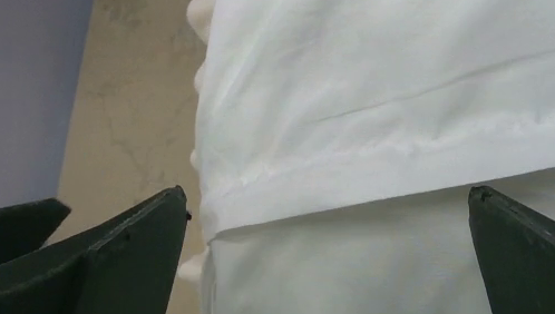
Out of pixel [104, 310] and pixel [190, 291], closest to the camera is pixel [104, 310].
Between pixel [67, 55] and pixel [369, 231], the object deeper in the scene is pixel [67, 55].
From pixel [104, 310] to pixel [359, 8] it is 14.0 cm.
